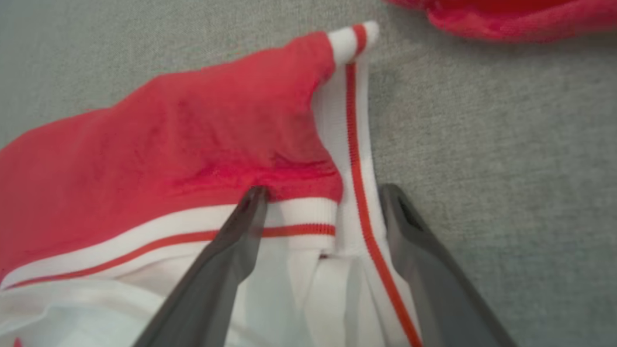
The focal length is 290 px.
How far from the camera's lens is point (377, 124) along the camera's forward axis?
0.096m

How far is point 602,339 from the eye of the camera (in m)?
0.067

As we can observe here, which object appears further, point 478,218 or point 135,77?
point 135,77

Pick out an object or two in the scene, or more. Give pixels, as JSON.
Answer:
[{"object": "garment", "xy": [202, 131]}]

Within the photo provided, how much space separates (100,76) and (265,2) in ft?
0.337

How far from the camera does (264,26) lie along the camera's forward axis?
11.2 centimetres

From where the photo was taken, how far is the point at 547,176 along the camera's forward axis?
75 millimetres

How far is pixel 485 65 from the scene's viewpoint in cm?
8.4

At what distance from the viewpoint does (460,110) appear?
85 mm

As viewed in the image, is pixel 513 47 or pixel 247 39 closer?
pixel 513 47

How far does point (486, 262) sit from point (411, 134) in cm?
4.2

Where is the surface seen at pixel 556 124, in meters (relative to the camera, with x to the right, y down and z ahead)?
(0.067, -0.013, 0.075)

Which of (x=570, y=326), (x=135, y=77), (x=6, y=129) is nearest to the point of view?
(x=570, y=326)

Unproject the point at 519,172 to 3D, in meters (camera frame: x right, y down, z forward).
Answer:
(0.058, 0.000, 0.077)

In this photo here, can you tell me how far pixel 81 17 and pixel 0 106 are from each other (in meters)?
0.103

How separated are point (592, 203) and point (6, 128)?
1.017 ft

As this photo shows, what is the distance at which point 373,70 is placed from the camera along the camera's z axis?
0.325 ft

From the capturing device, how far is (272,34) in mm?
110
